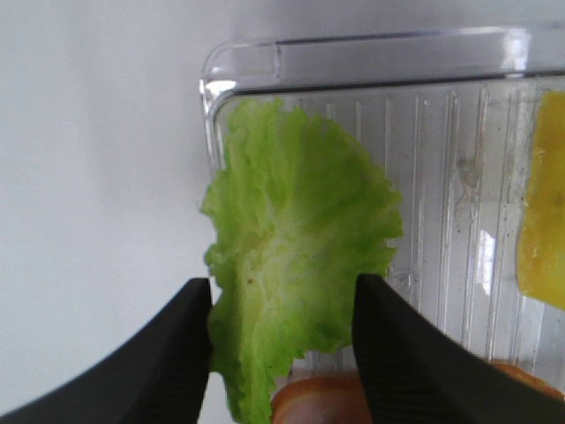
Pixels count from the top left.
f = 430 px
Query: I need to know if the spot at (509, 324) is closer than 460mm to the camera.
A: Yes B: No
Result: A: Yes
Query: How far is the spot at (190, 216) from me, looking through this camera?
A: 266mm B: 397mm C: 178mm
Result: C: 178mm
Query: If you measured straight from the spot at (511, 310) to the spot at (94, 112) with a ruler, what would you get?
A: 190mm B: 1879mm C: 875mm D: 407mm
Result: A: 190mm
